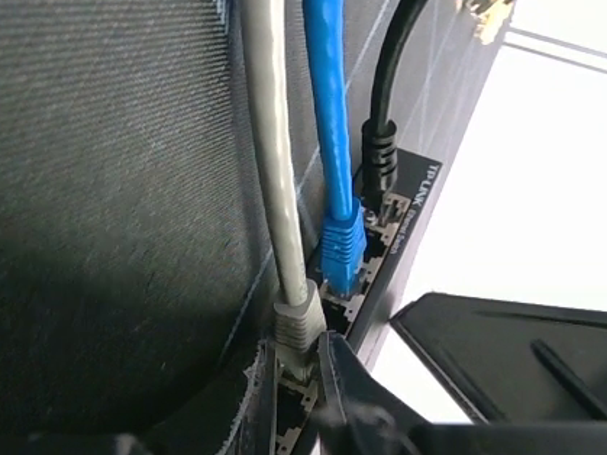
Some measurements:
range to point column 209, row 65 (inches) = 3.1
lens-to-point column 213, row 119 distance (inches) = 3.4
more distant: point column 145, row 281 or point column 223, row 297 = point column 223, row 297
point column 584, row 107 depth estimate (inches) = 30.9
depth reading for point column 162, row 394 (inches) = 4.1
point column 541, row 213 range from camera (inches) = 29.3
